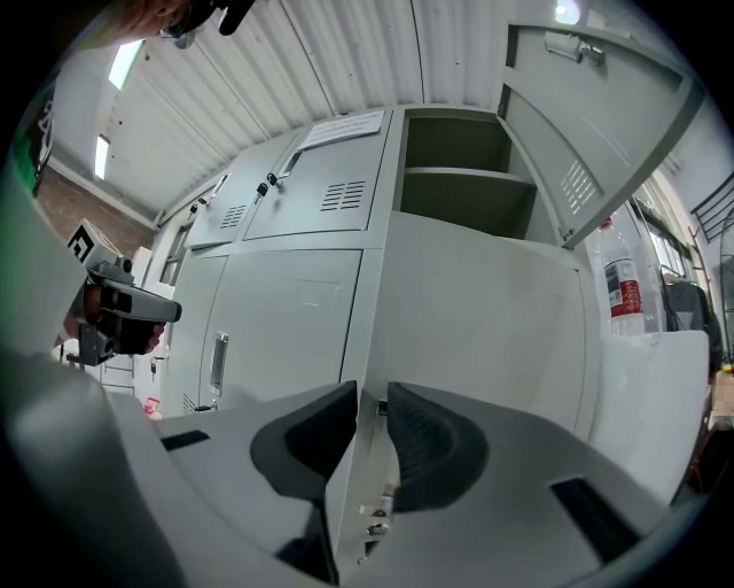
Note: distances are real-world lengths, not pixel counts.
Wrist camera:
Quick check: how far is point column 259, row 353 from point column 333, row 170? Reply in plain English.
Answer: The straight-line distance between point column 259, row 353 and point column 333, row 170 is 335mm.
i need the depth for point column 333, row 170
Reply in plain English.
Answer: The distance from the camera to point column 333, row 170 is 280mm.
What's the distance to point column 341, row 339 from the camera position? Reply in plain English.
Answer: The z-distance from the camera to point column 341, row 339 is 190mm.
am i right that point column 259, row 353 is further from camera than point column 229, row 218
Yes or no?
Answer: no
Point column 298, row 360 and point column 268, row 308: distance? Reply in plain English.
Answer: Point column 298, row 360 and point column 268, row 308 sit about 90mm from each other.
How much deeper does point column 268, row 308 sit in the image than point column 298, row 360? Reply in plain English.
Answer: The offset in depth of point column 268, row 308 relative to point column 298, row 360 is 32mm.
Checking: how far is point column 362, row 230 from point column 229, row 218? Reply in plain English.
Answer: Point column 362, row 230 and point column 229, row 218 are 352mm apart.
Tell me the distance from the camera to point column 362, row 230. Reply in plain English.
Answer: Point column 362, row 230 lies at roughly 225mm from the camera.
